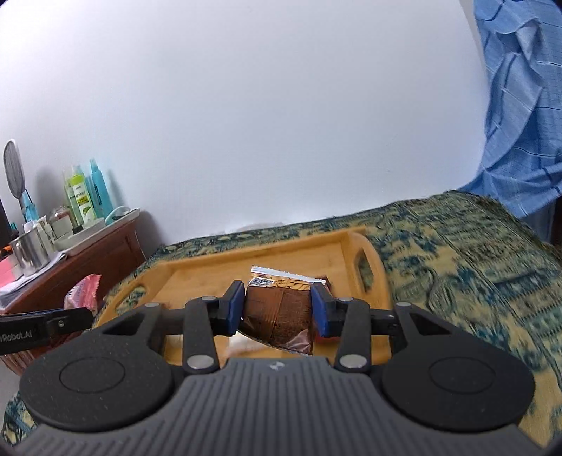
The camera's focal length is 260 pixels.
Work out how far the brown snack packet at (x=278, y=312) is from the green bottle at (x=83, y=200). 767 mm
Please compare the brown snack packet at (x=278, y=312) and the spot at pixel (x=348, y=135) and say which is nearer to the camera. The brown snack packet at (x=278, y=312)
which of the spot at pixel (x=393, y=218) and the spot at pixel (x=456, y=297) does the camera see from farther away The spot at pixel (x=393, y=218)
